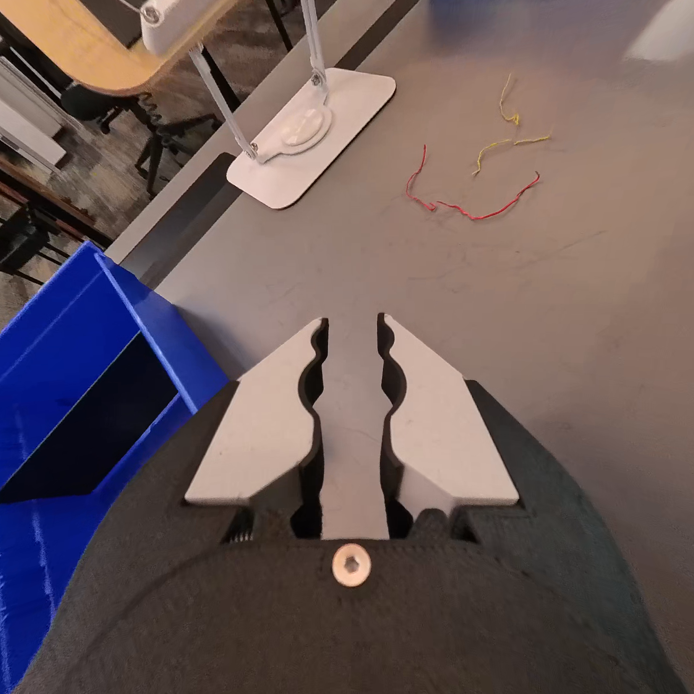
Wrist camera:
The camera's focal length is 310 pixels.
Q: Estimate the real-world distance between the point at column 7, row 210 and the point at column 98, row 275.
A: 4.332 metres
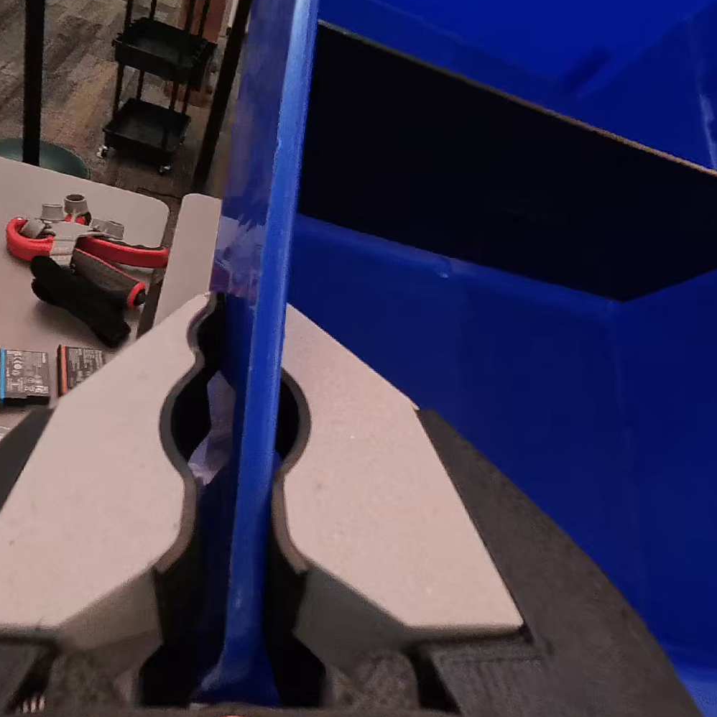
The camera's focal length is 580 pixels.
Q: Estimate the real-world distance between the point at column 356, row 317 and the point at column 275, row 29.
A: 0.107 metres
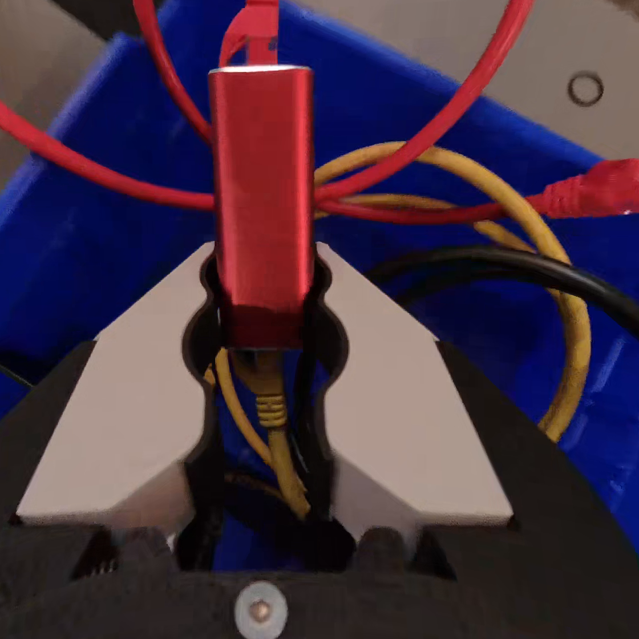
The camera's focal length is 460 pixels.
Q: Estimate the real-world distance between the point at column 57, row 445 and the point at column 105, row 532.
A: 0.017 metres
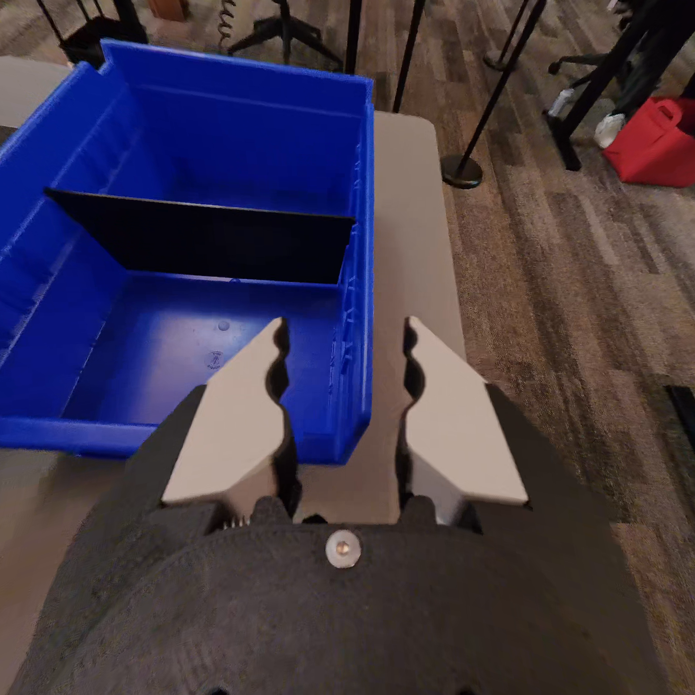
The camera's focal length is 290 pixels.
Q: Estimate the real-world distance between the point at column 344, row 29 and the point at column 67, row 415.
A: 3.002 metres
